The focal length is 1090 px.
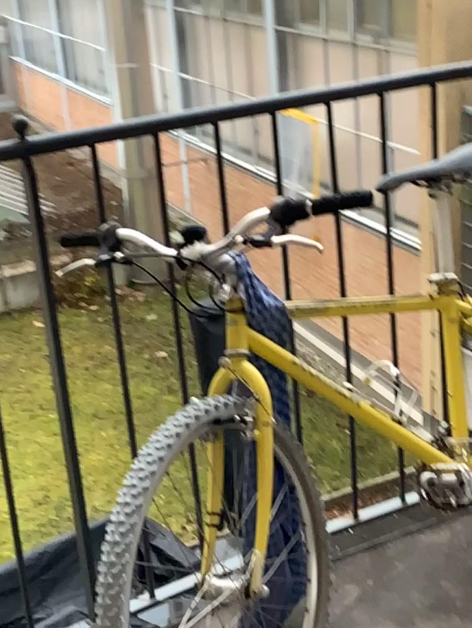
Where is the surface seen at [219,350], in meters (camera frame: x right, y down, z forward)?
(-0.03, 0.07, 1.98)

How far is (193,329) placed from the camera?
2.02 meters

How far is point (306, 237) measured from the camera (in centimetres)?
206

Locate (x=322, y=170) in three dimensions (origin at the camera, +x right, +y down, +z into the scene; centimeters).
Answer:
(18, -30, 226)

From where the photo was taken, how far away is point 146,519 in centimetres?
233

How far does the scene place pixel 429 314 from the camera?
220 centimetres

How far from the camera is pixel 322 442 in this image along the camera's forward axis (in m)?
2.15

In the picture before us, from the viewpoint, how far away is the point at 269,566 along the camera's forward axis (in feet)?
6.83

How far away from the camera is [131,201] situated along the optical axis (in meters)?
2.00

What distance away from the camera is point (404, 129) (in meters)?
2.26

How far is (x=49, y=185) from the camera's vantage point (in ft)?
6.33

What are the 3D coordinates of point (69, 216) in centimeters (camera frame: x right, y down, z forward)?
(-30, -18, 195)
